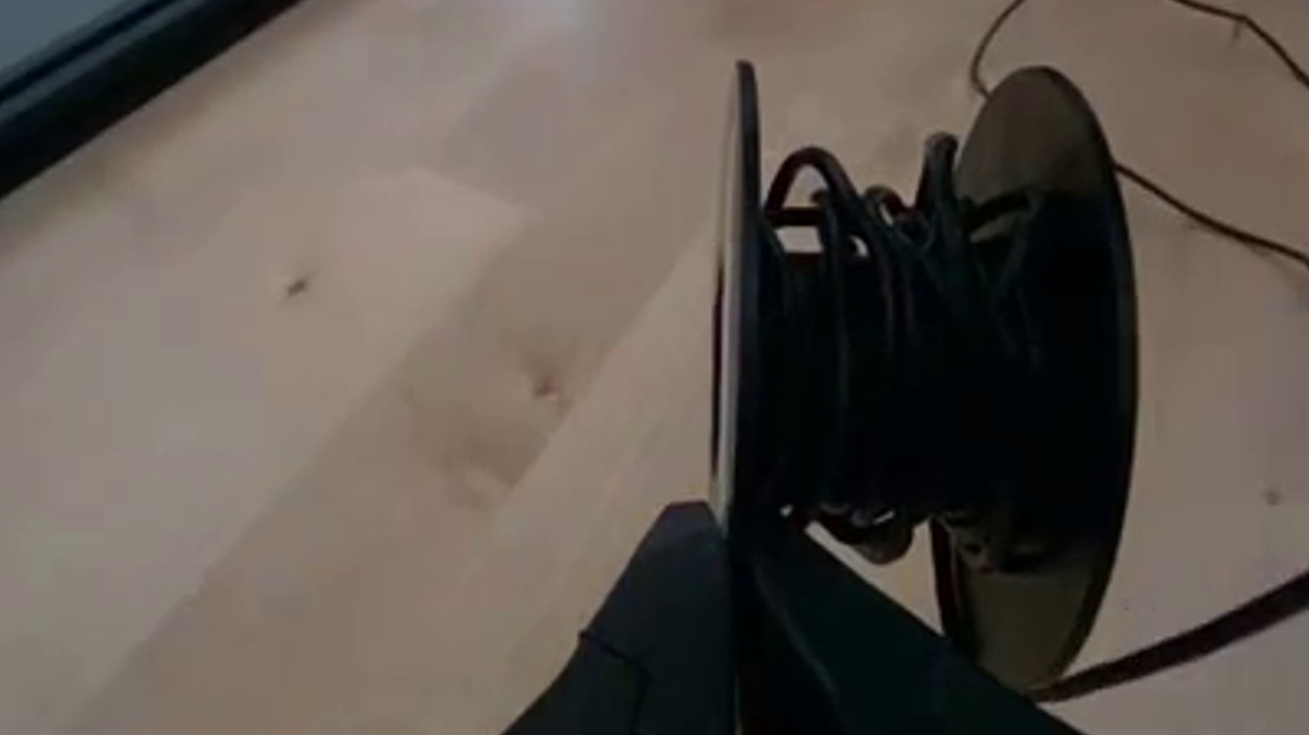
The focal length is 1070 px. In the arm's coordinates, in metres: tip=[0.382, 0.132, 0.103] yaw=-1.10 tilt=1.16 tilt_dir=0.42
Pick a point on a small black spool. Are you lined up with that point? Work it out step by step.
Small black spool: pixel (926, 362)
Spot straight below the gripper: (734, 554)
Offset right in the image ≈ 0.019 m
Offset up in the image ≈ 0.015 m
Image right, in the arm's axes = (cos(yaw), sin(yaw)) = (cos(-1.10), sin(-1.10)) = (0.454, -0.891)
Image up, in the arm's axes = (-sin(yaw), cos(yaw)) = (0.891, 0.454)
Move = offset right · image right + offset up · image up = 0.019 · (0.454, -0.891) + 0.015 · (0.891, 0.454) = (0.022, -0.010) m
New position = tip + move = (0.382, 0.132) + (0.022, -0.010) = (0.404, 0.122) m
Distance to move = √(0.022² + (-0.010)²) = 0.024 m
Lined up (within 0.02 m)? 0.024 ≥ 0.02, so no
